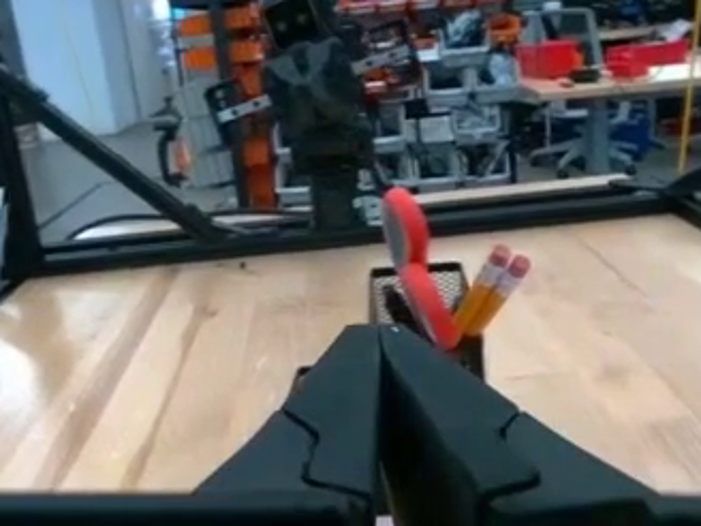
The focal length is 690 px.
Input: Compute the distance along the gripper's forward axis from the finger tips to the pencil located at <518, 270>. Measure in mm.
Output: I'd say 154 mm.
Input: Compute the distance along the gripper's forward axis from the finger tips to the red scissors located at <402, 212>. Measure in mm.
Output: I'd say 173 mm.
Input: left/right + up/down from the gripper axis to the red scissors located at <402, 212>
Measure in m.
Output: It's 0.029 m right and 0.037 m down in the gripper's frame.
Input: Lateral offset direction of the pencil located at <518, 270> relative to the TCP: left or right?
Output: Right.
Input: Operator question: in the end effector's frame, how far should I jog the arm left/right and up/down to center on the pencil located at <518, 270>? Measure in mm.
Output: In the gripper's frame, pointing the fingers straight at the pencil located at <518, 270> calls for a shift of 73 mm right and 54 mm down.
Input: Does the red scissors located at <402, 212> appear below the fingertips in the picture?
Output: No.
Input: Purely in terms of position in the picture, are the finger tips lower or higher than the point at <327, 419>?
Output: The finger tips are higher in the picture.
